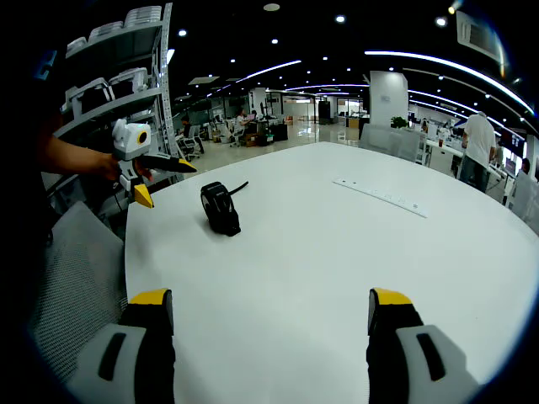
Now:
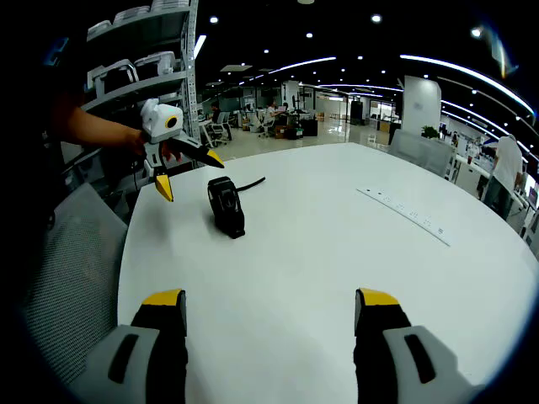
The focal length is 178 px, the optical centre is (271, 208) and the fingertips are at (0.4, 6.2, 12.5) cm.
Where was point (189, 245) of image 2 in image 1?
[187, 249]
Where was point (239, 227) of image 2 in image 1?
[235, 225]
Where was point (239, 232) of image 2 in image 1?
[236, 229]
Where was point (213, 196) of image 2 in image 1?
[208, 200]
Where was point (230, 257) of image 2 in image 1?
[226, 257]
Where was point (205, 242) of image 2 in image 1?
[202, 245]
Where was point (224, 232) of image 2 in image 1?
[220, 233]
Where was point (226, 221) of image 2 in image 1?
[222, 222]
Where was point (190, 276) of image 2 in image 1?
[190, 279]
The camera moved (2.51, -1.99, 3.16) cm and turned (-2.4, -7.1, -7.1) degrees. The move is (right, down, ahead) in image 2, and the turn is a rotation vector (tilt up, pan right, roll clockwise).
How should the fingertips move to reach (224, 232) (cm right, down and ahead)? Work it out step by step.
Same point in image 1: (220, 233)
Lens distortion: small
Corrected for the turn = (220, 233) rotated by (2.4, 7.1, 7.1) degrees = (241, 220)
Parallax in x = 241 - 224 = 17 px
Pixels from centre = 241 - 271 = -30 px
Depth = (focal length × move right - pixels from centre × move ahead) / parallax = (178 × 2.51 - (-30) × 3.16) / 17 = (446.78 - (-94.8)) / 17 = 541.58 / 17 = 31.9 cm
Right of the camera ≈ -8.8 cm
Down from the camera ≈ 4.5 cm
Offset = (right, down, depth) - fingertips = (-8.8, 4.5, 31.9) - (0.4, 6.2, 12.5) = (-9.2, -1.7, 19.4) cm
Is that point where the fingertips would close? no
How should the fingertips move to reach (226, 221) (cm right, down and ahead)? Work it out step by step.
Same point in image 1: (222, 222)
Lens distortion: small
Corrected for the turn = (222, 222) rotated by (2.4, 7.1, 7.1) degrees = (244, 210)
Parallax in x = 244 - 226 = 18 px
Pixels from centre = 244 - 271 = -27 px
Depth = (focal length × move right - pixels from centre × move ahead) / parallax = (178 × 2.51 - (-27) × 3.16) / 18 = (446.78 - (-85.32)) / 18 = 532.1 / 18 = 29.6 cm
Right of the camera ≈ -7.6 cm
Down from the camera ≈ 2.3 cm
Offset = (right, down, depth) - fingertips = (-7.6, 2.3, 29.6) - (0.4, 6.2, 12.5) = (-8.0, -3.9, 17.1) cm
Is that point where the fingertips would close? no
